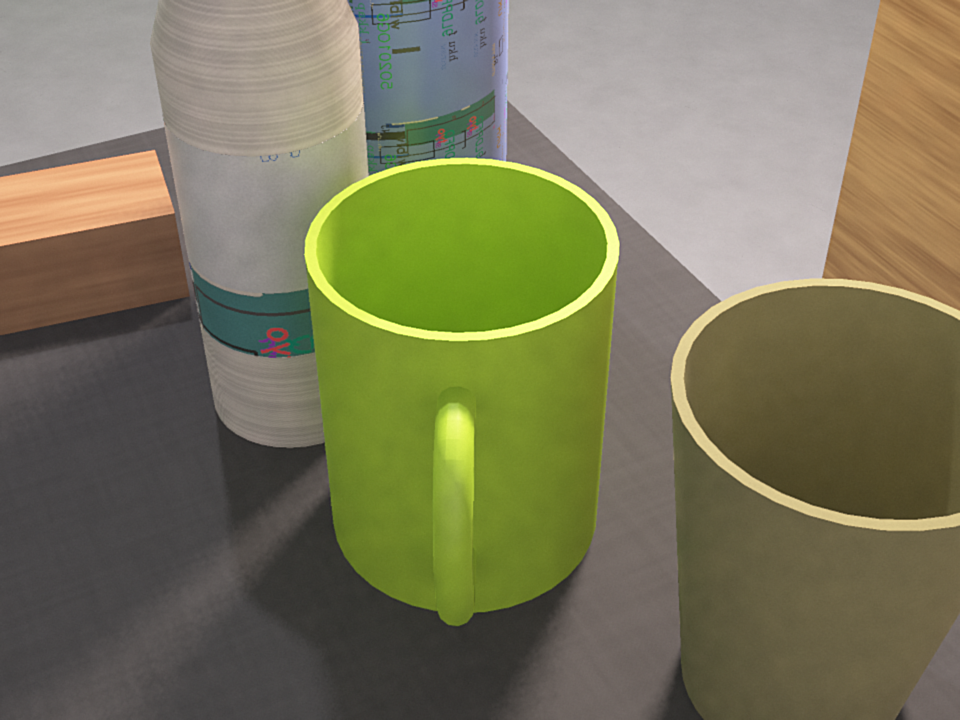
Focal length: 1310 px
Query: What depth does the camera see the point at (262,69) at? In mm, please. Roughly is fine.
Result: 355 mm
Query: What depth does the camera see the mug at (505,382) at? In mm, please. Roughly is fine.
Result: 334 mm
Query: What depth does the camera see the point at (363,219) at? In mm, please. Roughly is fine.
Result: 383 mm
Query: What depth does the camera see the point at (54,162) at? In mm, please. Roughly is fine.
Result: 585 mm
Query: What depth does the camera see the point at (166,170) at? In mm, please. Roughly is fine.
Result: 580 mm
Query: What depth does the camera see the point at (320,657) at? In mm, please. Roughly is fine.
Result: 379 mm
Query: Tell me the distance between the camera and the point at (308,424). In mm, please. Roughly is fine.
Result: 440 mm
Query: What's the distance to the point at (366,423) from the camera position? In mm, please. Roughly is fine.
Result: 353 mm
